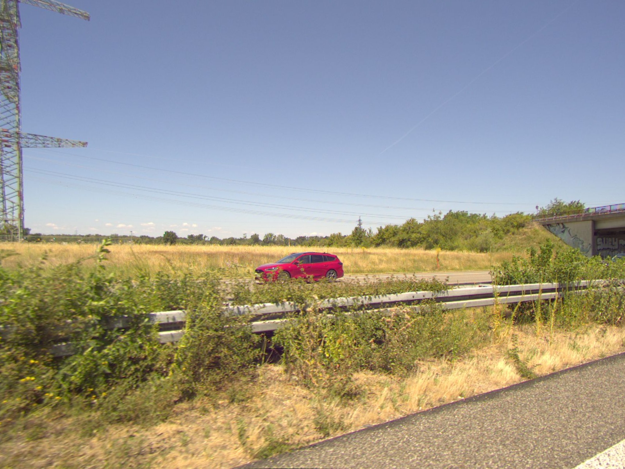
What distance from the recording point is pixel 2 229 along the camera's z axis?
2.98 meters

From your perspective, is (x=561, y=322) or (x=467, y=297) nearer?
(x=467, y=297)

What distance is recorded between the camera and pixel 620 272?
31.5 feet

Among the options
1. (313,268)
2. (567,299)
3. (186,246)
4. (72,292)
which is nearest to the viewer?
(72,292)

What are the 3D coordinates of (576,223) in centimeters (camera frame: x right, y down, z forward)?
(3794, -153, 5785)

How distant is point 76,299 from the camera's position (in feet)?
11.1

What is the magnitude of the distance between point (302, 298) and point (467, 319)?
3325mm

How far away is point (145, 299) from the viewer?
3.73 meters

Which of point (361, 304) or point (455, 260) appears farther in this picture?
point (455, 260)

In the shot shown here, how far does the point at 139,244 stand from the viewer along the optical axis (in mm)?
29114

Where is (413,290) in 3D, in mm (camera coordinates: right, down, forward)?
(1454, 781, 5667)

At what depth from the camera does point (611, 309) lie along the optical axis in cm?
760

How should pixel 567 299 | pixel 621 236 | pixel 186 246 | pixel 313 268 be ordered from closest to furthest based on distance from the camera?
1. pixel 567 299
2. pixel 313 268
3. pixel 186 246
4. pixel 621 236

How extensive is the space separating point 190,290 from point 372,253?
32922 millimetres

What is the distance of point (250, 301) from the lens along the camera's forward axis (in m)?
4.10

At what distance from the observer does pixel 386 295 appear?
5369 mm

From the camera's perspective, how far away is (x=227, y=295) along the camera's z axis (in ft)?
13.3

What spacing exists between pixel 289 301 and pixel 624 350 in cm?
482

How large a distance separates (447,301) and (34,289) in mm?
5341

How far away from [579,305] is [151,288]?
795 centimetres

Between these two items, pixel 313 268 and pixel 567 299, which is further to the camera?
pixel 313 268

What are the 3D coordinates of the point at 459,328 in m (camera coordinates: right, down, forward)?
(2.01, 1.24, 5.39)

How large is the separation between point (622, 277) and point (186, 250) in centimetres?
2496
